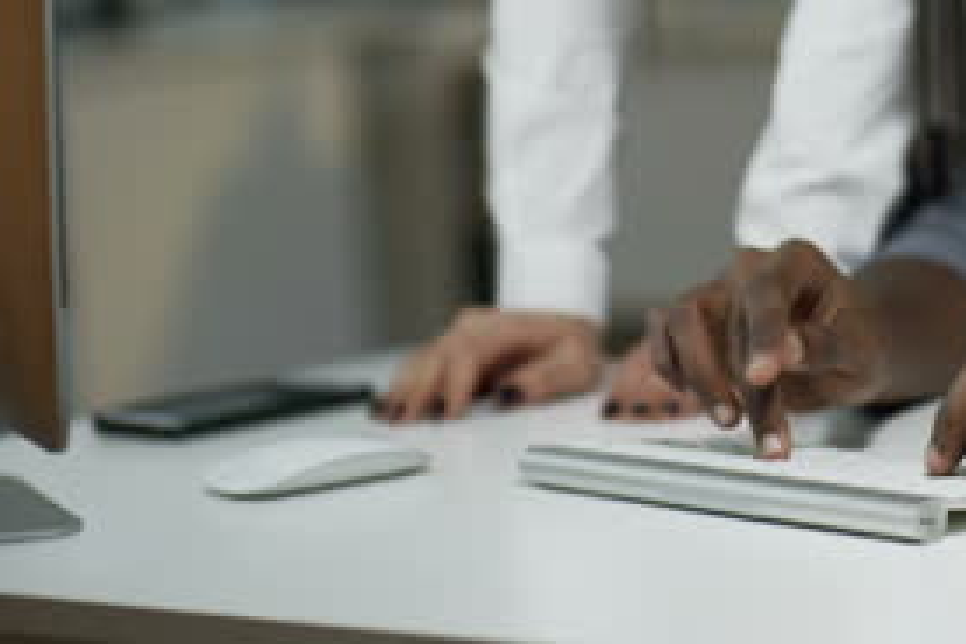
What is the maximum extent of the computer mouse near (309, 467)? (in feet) about 0.4ft
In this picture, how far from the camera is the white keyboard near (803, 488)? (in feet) about 6.3ft
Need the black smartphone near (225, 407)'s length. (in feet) about 0.5ft
